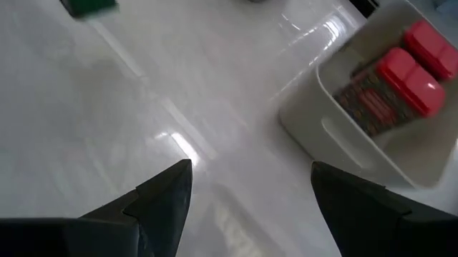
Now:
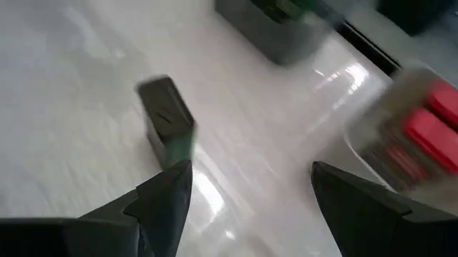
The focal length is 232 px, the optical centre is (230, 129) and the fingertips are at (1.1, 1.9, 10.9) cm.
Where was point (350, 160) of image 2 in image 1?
[323, 104]
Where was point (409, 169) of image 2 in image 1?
[381, 114]
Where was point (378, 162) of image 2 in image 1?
[350, 107]
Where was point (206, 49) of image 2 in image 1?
out of view
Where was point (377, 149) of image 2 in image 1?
[349, 93]
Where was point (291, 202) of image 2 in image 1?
[258, 149]
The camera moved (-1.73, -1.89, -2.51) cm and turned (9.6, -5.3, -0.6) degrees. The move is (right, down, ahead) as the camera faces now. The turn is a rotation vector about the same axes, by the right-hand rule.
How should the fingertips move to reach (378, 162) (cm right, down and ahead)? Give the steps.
Match in image 1: (350, 107)
Lens distortion: small
Corrected for the turn = (350, 107) rotated by (-9.6, 5.3, 0.6) degrees = (379, 147)
Parallax in y = 147 - 162 = -15 px
Pixels from centre = 147 - 129 = 18 px
Depth = (focal length × move down - pixels from centre × move ahead) / parallax = (232 × (-1.89) - 18 × (-2.51)) / (-15) = (-438.48 - (-45.18)) / (-15) = -393.3 / (-15) = 26.2 cm
Right of the camera = (x - centre x) × depth / focal length = (378 - 230) × 26.2 / 232 = 16.7 cm
Down from the camera = (y - centre y) × depth / focal length = (162 - 129) × 26.2 / 232 = 3.7 cm
Offset = (right, down, depth) - fingertips = (16.7, 3.7, 26.2) - (1.1, 1.9, 10.9) = (15.6, 1.8, 15.3) cm
Between the fingers? no
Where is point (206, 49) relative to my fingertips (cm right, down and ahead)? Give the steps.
Match in image 1: out of view, so can't triangulate
Depth by eye ≈ 33.4 cm
Right of the camera = (x - centre x) × depth / focal length = (206 - 230) × 33.4 / 232 = -3.5 cm
Down from the camera = (y - centre y) × depth / focal length = (49 - 129) × 33.4 / 232 = -11.5 cm
Offset = (right, down, depth) - fingertips = (-3.5, -11.5, 33.4) - (1.1, 1.9, 10.9) = (-4.6, -13.4, 22.5) cm
Between the fingers? no
